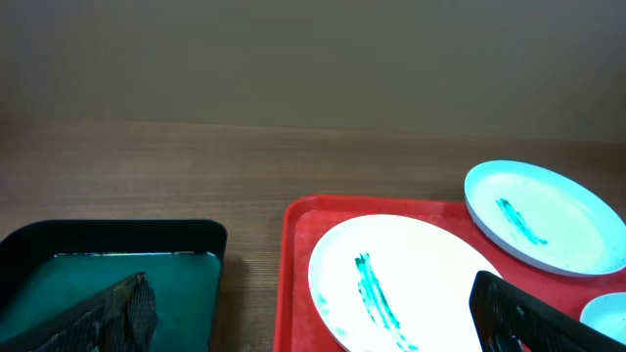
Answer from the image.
In this photo, of the spot at pixel <370, 196> and the spot at pixel <566, 154>, the one closer to the camera is the spot at pixel <370, 196>.
The estimated depth of the spot at pixel <410, 17> from the camera is 526 mm.
In this photo, of the spot at pixel <453, 231> and the spot at pixel <119, 245>, the more distant one is the spot at pixel <453, 231>.
The 3D distance between the spot at pixel <410, 17> and the spot at pixel <566, 154> comes to 416 mm.
The straight-line distance between the spot at pixel <119, 245> and the spot at pixel <563, 198> is 545 mm.
